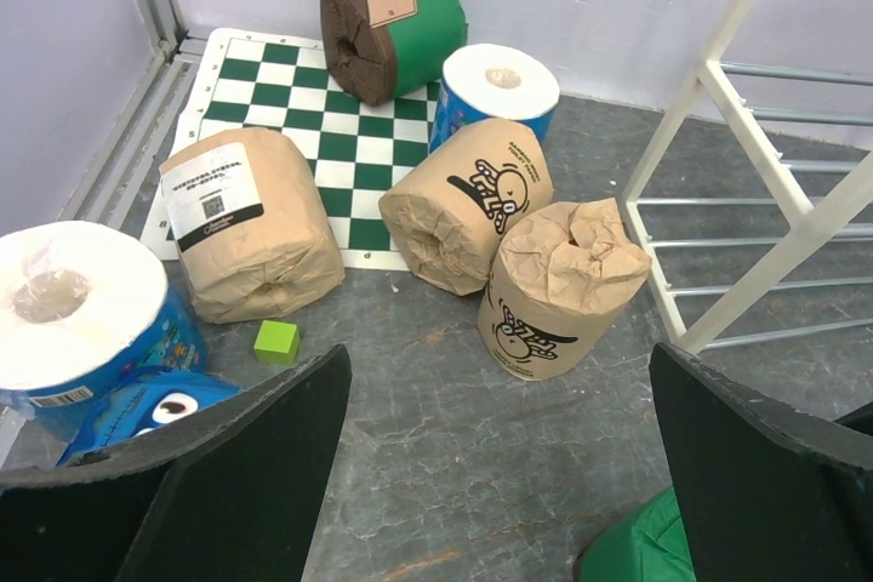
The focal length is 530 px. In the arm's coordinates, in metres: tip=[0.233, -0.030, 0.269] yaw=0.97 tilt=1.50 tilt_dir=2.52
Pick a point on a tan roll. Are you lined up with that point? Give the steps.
Tan roll: at (478, 184)
Where the gripper would land if lowered straight down: (427, 536)
Gap right in the image ≈ 0.011 m
Gap up in the image ≈ 0.231 m
Image right, in the arm's axes = (cos(yaw), sin(yaw)) = (cos(0.97), sin(0.97)) = (0.565, 0.825)
Image up, in the arm's axes = (-sin(yaw), cos(yaw)) = (-0.825, 0.565)
Move = gap right × image right + gap up × image up = 0.011 × (0.565, 0.825) + 0.231 × (-0.825, 0.565) = (-0.184, 0.140) m
New position = tip + move = (0.233, -0.030) + (-0.184, 0.140) = (0.049, 0.110) m
Distance to move = √((-0.184)² + 0.140²) = 0.231 m
Lined up (within 0.02 m)? 0.231 ≥ 0.02, so no
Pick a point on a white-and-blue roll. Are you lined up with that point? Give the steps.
White-and-blue roll: at (496, 81)
Where the gripper would land if lowered straight down: (427, 536)
Gap right in the image ≈ 0.025 m
Gap up in the image ≈ 0.371 m
Image right, in the arm's axes = (cos(yaw), sin(yaw)) = (cos(0.97), sin(0.97)) = (0.565, 0.825)
Image up, in the arm's axes = (-sin(yaw), cos(yaw)) = (-0.825, 0.565)
Move = gap right × image right + gap up × image up = 0.025 × (0.565, 0.825) + 0.371 × (-0.825, 0.565) = (-0.292, 0.230) m
New position = tip + move = (0.233, -0.030) + (-0.292, 0.230) = (-0.059, 0.200) m
Distance to move = √((-0.292)² + 0.230²) = 0.372 m
Lined up (within 0.02 m)? 0.372 ≥ 0.02, so no
